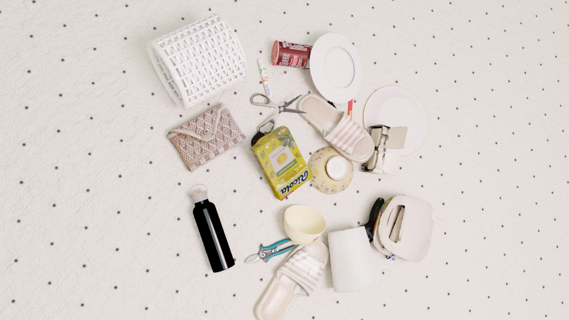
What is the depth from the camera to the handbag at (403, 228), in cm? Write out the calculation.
Edge pixels: (411, 196), (397, 257)
True size across the view ≈ 18.2 cm
Size in pixels = √((411 − 397)² + (257 − 196)²) = 63 px
Focal length ≈ 410 px
Depth = focal length × true size / size in pixels = 410 × 18.2 / 63 = 118.4 cm
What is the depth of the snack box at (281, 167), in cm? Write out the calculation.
Edge pixels: (266, 133), (295, 189)
True size across the view ≈ 17.4 cm
Size in pixels = √((295 − 266)² + (189 − 133)²) = 63 px
Depth = focal length × true size / size in pixels = 410 × 17.4 / 63 = 113.2 cm
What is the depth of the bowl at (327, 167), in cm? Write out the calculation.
Edge pixels: (330, 146), (330, 194)
True size across the view ≈ 13.8 cm
Size in pixels = 194 − 146 = 48 px
Depth = focal length × true size / size in pixels = 410 × 13.8 / 48 = 117.9 cm
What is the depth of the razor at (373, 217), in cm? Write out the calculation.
Edge pixels: (382, 198), (369, 241)
True size across the view ≈ 13.5 cm
Size in pixels = √((382 − 369)² + (241 − 198)²) = 45 px
Depth = focal length × true size / size in pixels = 410 × 13.5 / 45 = 123.0 cm
